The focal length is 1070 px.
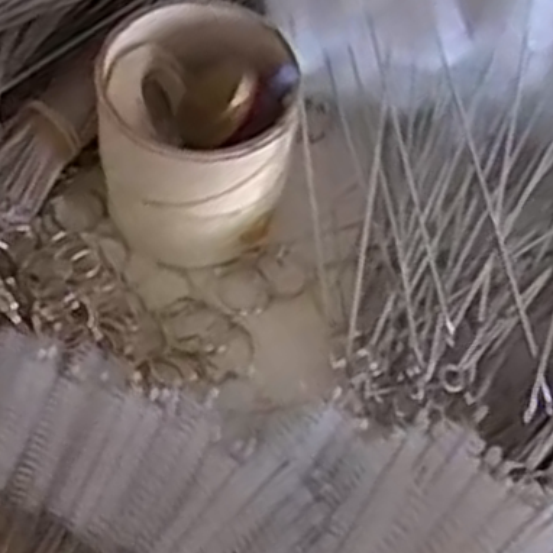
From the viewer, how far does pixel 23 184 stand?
448 millimetres

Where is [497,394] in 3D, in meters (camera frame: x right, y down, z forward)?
(0.087, 0.047, 0.428)

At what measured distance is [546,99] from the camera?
0.45 meters

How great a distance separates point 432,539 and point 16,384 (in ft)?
0.59

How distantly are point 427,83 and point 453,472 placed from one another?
21.3cm

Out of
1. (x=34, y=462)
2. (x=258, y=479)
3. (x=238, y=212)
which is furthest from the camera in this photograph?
(x=238, y=212)

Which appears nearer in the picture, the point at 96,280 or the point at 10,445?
the point at 10,445

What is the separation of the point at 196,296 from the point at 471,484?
0.19 m

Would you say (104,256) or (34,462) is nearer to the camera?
(34,462)

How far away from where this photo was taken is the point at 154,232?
1.467 ft

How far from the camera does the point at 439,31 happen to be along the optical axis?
45.1 centimetres

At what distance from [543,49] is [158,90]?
0.16 m

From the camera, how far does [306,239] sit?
0.47 metres

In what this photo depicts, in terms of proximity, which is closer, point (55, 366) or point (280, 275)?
point (55, 366)

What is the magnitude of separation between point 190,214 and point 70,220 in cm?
7.6

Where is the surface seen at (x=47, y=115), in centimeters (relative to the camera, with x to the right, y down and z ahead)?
(-10.0, -7.0, 46.1)

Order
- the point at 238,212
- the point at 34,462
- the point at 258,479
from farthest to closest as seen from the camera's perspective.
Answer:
1. the point at 238,212
2. the point at 34,462
3. the point at 258,479

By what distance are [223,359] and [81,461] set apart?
9.2 cm

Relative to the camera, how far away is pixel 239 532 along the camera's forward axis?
1.116 ft

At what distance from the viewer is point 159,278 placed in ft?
1.52

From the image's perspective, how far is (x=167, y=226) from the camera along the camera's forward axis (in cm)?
43.9

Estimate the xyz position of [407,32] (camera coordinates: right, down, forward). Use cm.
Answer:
(5.5, -10.2, 45.8)

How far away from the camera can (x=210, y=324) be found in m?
0.45
